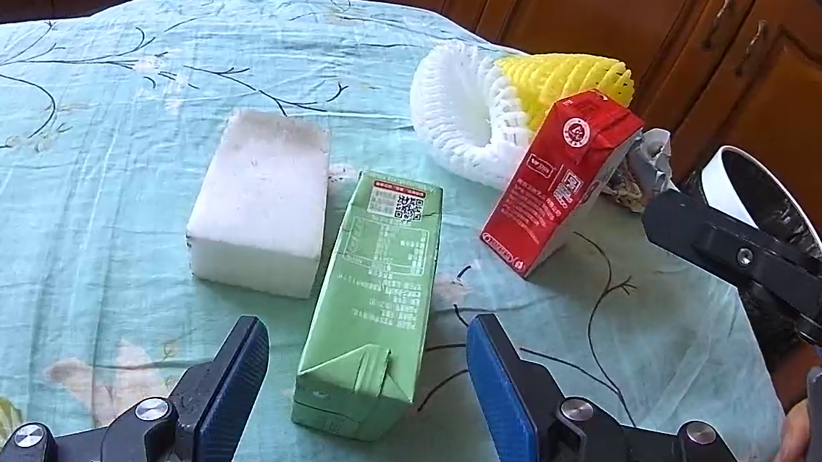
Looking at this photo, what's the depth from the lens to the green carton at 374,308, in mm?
The camera is 127 mm from the green carton at 374,308.
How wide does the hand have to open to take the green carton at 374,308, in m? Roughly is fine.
Around 0.03 m across.
